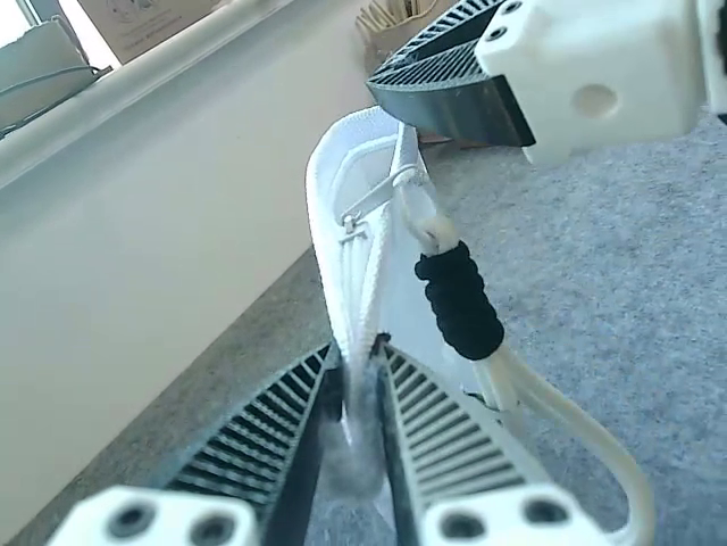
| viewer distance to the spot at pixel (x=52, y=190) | 53.5 centimetres |
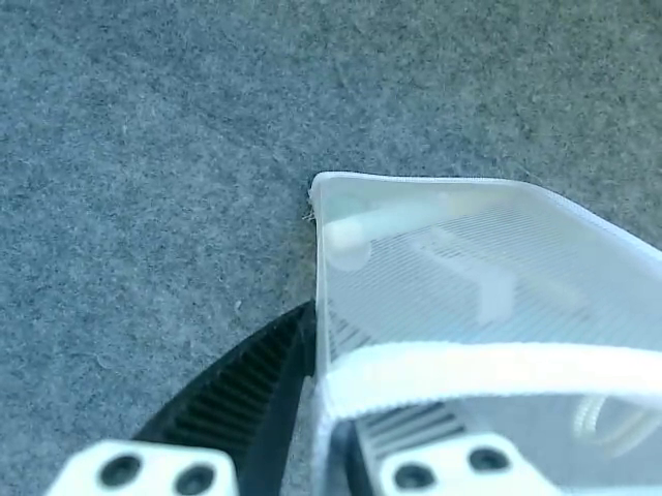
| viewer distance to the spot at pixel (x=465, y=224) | 27.9 centimetres |
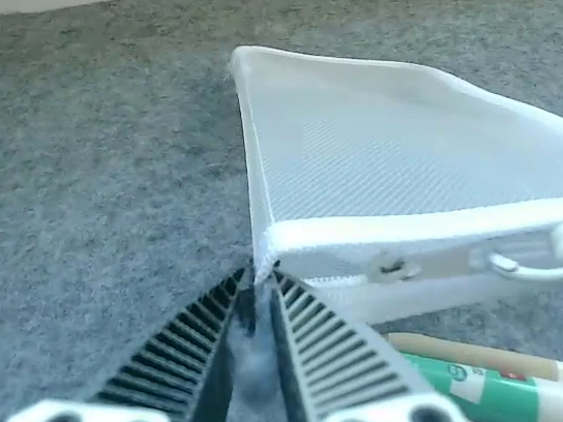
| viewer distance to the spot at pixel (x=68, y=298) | 21.9 centimetres |
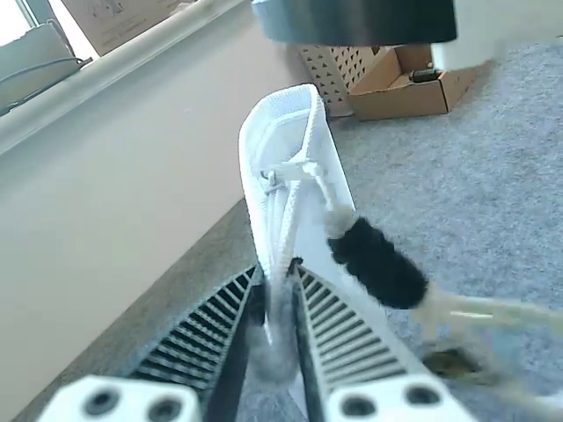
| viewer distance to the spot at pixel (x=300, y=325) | 10.5 centimetres |
